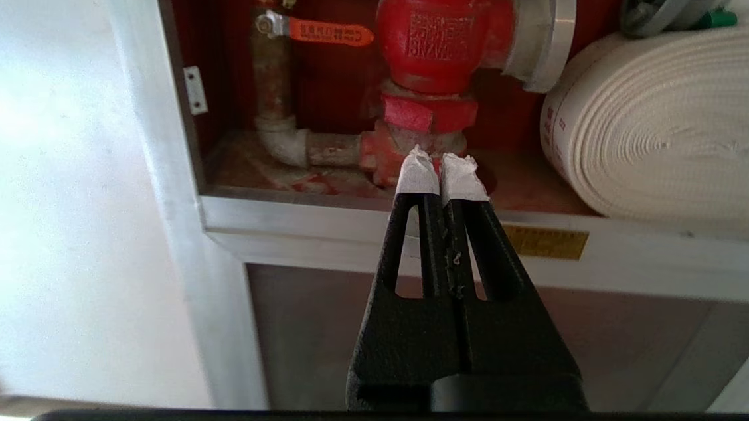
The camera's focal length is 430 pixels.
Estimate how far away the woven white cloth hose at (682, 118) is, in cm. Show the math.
Actual span ≈ 18.3 cm
Opposite edges: (682, 33), (682, 222)
Apparent span = 222 - 33 = 189 px
Depth = focal length · actual span / apparent span = 430 · 18.3 / 189 = 41.6 cm
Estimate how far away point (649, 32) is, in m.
0.38
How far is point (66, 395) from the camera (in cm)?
94.3
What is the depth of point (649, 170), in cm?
41.1
